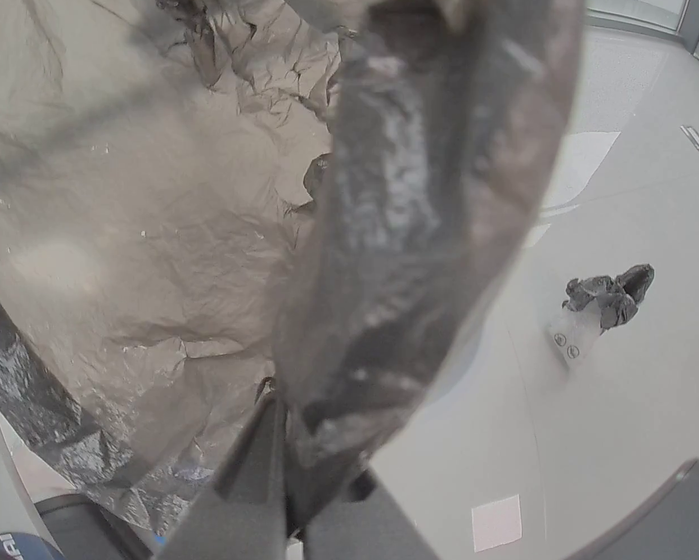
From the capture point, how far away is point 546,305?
50.8cm

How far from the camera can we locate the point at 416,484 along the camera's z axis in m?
0.419

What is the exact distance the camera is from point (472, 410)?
1.494 ft

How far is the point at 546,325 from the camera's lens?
0.496m

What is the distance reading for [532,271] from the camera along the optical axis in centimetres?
53.4

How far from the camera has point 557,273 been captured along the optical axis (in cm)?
52.7

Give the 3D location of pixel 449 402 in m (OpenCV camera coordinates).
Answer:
(0.165, 0.198, 0.464)

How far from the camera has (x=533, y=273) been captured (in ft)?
1.744

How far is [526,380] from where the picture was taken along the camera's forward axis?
1.526 feet

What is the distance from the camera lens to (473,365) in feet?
1.582
